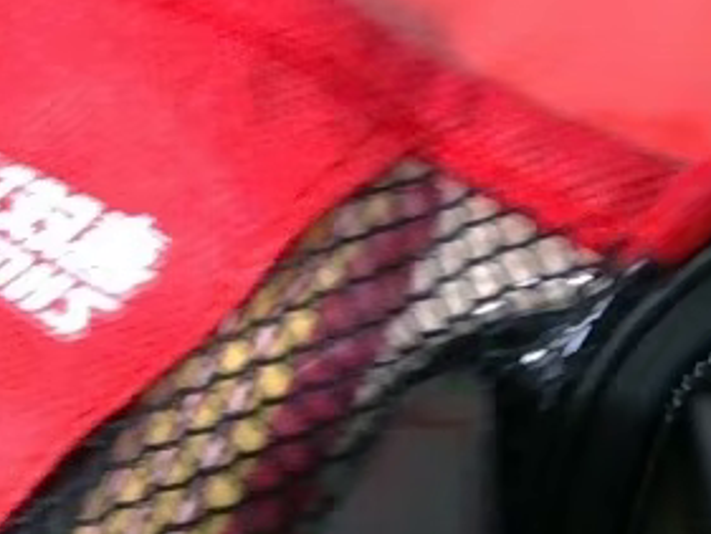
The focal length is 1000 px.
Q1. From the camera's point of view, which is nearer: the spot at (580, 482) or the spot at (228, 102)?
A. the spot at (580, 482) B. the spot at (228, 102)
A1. A

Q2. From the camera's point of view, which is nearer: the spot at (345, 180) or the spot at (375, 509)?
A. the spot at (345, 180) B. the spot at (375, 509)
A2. B

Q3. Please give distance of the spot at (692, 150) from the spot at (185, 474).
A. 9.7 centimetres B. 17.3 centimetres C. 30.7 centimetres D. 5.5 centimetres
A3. D

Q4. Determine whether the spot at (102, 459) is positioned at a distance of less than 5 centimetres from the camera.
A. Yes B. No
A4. B

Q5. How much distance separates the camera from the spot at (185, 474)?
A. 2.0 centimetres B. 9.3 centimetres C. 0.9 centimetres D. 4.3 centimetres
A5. B

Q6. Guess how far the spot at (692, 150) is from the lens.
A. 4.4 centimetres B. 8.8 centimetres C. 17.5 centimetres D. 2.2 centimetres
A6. B

